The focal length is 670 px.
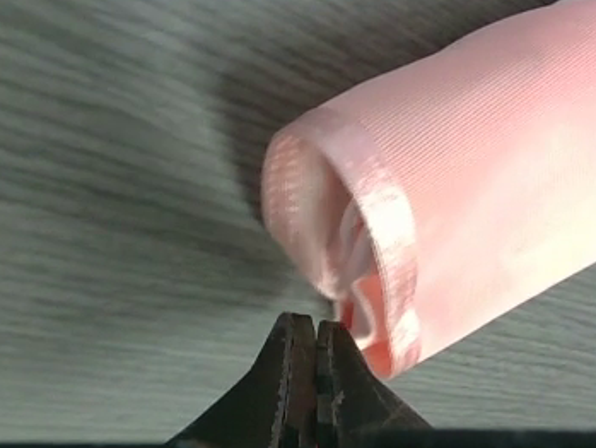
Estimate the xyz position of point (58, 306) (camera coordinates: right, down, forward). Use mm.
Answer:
(-48, 17, 135)

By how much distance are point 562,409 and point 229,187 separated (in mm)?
174

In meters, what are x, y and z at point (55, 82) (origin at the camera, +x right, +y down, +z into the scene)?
(-0.041, -0.024, 0.117)

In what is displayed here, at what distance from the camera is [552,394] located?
9.35 inches

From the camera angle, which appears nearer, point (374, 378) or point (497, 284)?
point (374, 378)

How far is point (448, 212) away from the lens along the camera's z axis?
126 mm

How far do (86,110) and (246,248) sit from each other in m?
0.05

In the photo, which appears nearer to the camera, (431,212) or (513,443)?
(513,443)

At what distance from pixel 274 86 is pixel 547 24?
59mm

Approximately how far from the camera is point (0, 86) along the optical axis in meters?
0.11

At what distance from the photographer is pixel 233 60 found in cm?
12.9

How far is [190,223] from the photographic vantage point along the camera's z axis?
5.52 inches

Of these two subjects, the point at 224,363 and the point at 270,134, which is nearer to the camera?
the point at 270,134

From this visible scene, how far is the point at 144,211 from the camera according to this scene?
0.14m

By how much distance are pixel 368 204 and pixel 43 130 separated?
58mm

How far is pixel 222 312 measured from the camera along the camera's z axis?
0.505 ft

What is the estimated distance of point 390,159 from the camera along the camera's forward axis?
12.1 cm

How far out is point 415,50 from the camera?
0.15 meters

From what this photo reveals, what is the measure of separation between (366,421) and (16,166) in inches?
2.99

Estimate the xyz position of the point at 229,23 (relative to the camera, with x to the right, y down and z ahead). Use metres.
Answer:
(-0.013, -0.037, 0.126)

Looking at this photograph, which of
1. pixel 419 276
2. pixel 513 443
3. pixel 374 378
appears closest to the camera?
pixel 513 443

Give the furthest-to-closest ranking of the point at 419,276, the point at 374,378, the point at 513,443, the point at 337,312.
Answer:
the point at 337,312 > the point at 419,276 > the point at 374,378 > the point at 513,443

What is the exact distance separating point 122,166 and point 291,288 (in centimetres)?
5.2
